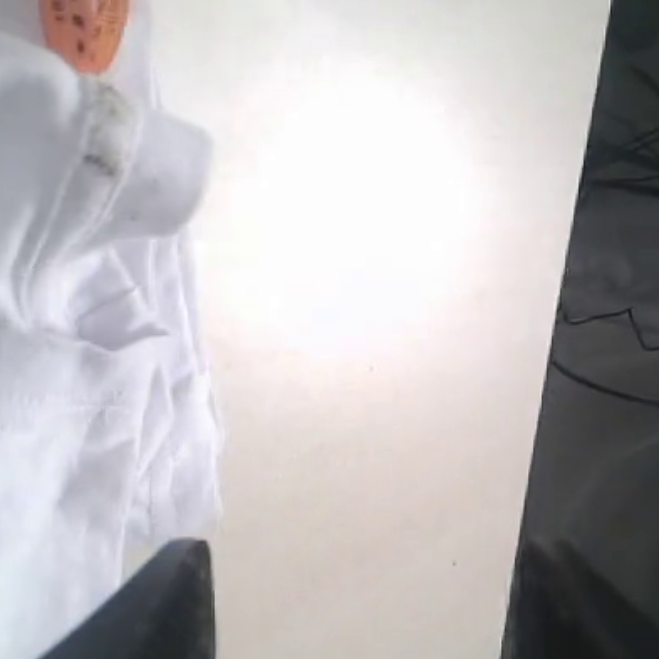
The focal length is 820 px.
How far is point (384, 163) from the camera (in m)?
0.286
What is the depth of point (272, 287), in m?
0.257
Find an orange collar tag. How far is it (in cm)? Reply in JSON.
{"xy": [83, 25], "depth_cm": 18.0}
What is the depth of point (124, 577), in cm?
23.6
